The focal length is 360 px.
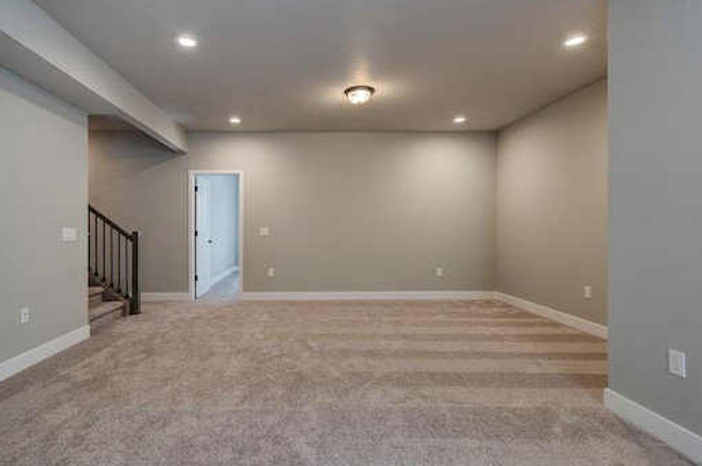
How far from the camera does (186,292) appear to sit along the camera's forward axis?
5.42 metres

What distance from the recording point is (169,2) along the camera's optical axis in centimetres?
224

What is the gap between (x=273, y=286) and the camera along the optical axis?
220 inches

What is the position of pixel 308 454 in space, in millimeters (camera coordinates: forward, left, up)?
(1785, 214, -1083)

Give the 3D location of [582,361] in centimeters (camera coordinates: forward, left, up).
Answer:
(315, -192, -107)

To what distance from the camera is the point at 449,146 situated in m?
5.74

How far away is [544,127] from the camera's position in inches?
181

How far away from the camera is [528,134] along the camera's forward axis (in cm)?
494

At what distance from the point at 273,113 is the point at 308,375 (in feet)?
10.9

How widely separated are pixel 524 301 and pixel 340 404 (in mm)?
3765

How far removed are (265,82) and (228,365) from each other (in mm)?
2703

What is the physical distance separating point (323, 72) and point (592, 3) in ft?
6.87

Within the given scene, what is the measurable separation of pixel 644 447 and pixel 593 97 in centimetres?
332

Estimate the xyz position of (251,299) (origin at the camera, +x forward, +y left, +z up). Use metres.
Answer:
(5.52, 1.57, -1.02)

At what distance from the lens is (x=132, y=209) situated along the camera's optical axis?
534 cm

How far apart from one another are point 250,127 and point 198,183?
132cm

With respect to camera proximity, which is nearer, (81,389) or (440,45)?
(81,389)

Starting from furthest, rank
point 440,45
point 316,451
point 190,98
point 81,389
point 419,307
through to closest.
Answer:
point 419,307 > point 190,98 > point 440,45 > point 81,389 > point 316,451

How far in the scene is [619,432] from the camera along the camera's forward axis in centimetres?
208

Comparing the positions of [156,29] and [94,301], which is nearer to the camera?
[156,29]

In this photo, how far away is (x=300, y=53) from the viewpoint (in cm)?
298

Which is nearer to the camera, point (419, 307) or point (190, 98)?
point (190, 98)

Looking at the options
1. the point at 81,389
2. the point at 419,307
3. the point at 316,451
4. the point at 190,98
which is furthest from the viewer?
the point at 419,307
